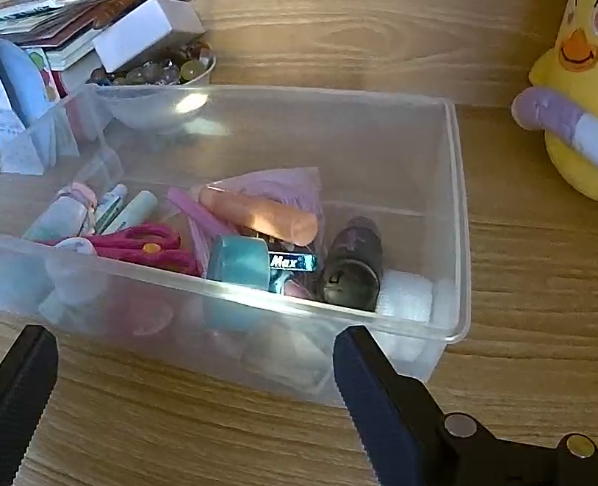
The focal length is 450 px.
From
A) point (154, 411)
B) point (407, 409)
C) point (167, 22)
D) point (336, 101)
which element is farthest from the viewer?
point (167, 22)

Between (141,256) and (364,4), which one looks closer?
(141,256)

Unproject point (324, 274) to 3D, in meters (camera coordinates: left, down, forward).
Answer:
(-0.011, 0.013, 0.190)

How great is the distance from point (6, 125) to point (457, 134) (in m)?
0.337

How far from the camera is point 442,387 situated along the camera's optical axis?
0.200 metres

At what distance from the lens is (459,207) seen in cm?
17.7

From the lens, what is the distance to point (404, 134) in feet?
0.854

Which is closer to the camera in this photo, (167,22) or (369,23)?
(167,22)

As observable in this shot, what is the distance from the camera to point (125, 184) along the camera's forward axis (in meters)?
0.323

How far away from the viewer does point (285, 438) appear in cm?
18.5

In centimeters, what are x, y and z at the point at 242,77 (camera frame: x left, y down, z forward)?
(4.9, -15.5, 40.6)

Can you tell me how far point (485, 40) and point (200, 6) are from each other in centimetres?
25.6

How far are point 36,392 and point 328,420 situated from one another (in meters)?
0.136

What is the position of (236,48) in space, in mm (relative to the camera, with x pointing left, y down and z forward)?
(51, -178, 387)

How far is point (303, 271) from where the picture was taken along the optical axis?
19.8 cm

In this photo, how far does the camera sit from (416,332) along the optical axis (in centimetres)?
13.8

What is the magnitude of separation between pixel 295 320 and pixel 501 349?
0.127 m

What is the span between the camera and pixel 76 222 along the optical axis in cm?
24.9

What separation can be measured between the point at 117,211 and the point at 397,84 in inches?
10.37

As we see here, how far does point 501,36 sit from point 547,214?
16.2 centimetres

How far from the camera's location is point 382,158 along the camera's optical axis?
0.275 meters

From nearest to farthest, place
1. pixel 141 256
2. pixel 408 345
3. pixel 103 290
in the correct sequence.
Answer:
pixel 408 345
pixel 103 290
pixel 141 256
